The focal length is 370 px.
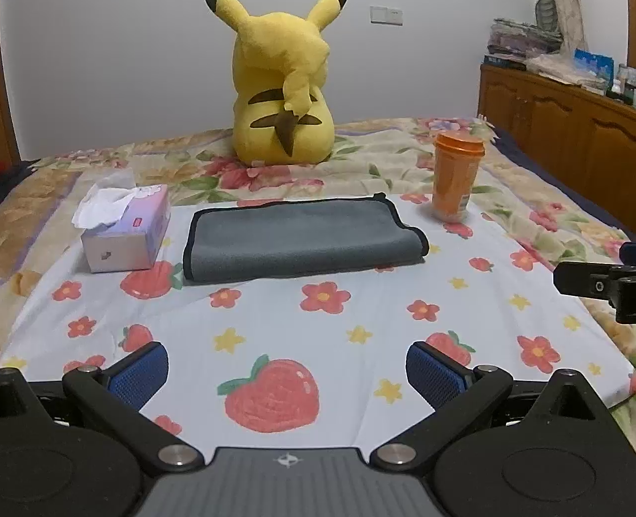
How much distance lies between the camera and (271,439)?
0.258 metres

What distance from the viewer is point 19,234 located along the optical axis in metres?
0.505

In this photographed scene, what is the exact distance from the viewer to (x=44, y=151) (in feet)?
4.977

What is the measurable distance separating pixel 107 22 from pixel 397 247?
1.743 m

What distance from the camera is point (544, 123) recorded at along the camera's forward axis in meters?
1.423

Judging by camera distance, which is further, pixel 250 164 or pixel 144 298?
pixel 250 164

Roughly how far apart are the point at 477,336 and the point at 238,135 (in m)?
0.671

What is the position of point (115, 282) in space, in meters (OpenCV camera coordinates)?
(-0.251, 0.030, 0.411)

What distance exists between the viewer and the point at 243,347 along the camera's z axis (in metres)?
0.337

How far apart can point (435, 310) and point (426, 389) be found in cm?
28.3

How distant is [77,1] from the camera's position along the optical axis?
1.161m

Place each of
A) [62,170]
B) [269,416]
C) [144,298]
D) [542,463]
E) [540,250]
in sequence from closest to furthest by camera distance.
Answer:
[542,463] → [269,416] → [144,298] → [540,250] → [62,170]

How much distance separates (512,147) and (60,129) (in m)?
2.017

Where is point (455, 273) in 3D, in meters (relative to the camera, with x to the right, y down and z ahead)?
(0.176, 0.019, 0.453)

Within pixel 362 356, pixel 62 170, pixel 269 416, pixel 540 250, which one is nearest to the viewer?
pixel 269 416

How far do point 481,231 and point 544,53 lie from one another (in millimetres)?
1615

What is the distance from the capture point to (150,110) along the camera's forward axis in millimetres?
1576

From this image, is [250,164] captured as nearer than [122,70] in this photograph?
Yes

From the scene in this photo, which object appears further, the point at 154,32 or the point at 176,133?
the point at 176,133

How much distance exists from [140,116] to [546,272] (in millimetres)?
1788

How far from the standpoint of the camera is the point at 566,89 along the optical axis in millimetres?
1214

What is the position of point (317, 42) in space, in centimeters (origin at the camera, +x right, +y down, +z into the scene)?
(0.7, -46.2, 69.7)

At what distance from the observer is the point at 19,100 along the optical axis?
1.324 meters
